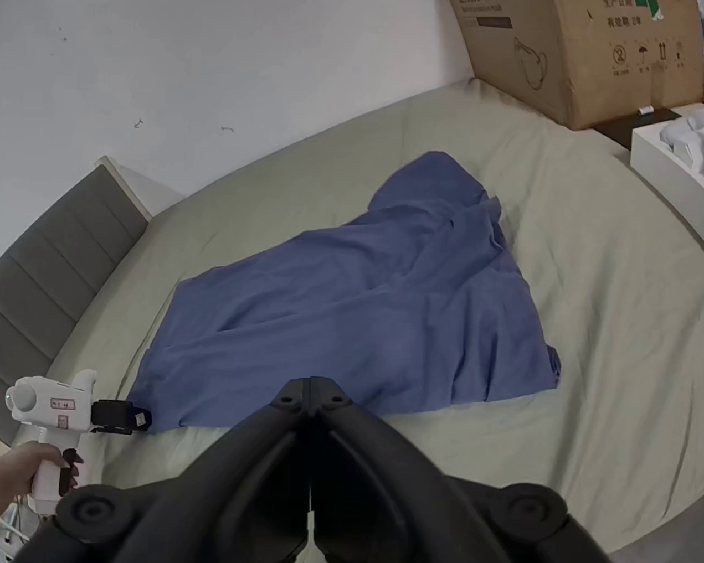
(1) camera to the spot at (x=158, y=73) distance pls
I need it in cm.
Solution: 84.2
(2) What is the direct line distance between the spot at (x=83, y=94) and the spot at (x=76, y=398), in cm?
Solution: 131.9
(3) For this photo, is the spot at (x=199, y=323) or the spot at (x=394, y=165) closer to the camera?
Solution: spot at (x=199, y=323)
